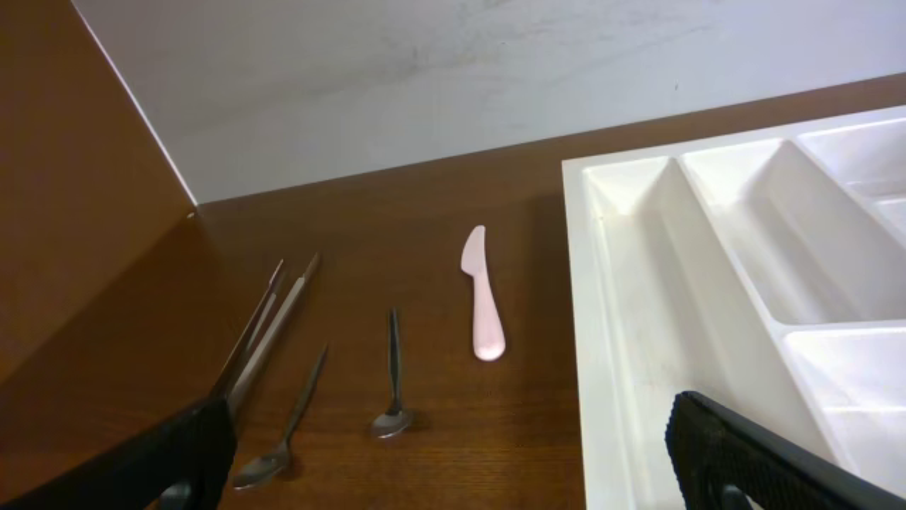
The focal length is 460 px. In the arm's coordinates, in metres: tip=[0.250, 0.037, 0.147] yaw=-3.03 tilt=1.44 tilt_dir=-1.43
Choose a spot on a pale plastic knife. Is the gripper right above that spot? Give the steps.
Pale plastic knife: pixel (489, 342)
Where the gripper would land: below the image
Offset right in the image ≈ -0.012 m
Offset up in the image ≈ 0.170 m
Image right, in the arm's axes = (cos(yaw), sin(yaw)) = (cos(-3.03), sin(-3.03)) = (-0.994, -0.111)
Image up, in the arm's axes = (-sin(yaw), cos(yaw)) = (0.111, -0.994)
Move = offset right × image right + offset up × image up = -0.012 × (-0.994, -0.111) + 0.170 × (0.111, -0.994) = (0.031, -0.168) m
New position = tip + move = (0.250, 0.037) + (0.031, -0.168) = (0.281, -0.131) m
Distance to move = √(0.031² + (-0.168)²) = 0.171 m
Lined up (within 0.02 m)? 0.171 ≥ 0.02, so no
